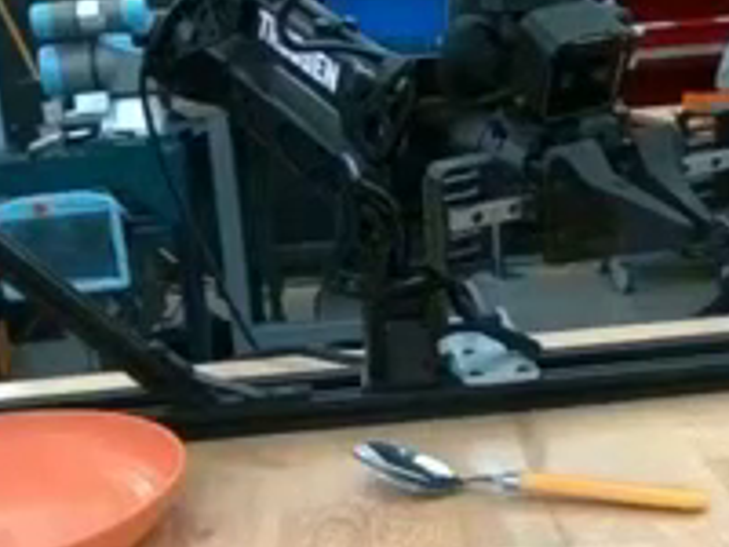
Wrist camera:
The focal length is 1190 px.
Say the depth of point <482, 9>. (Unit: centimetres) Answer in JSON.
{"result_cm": 63.9}

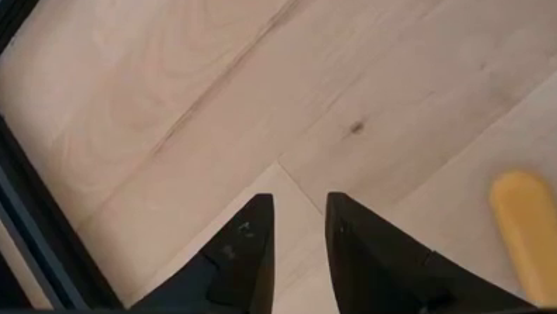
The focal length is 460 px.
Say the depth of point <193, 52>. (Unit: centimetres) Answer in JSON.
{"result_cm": 21.2}

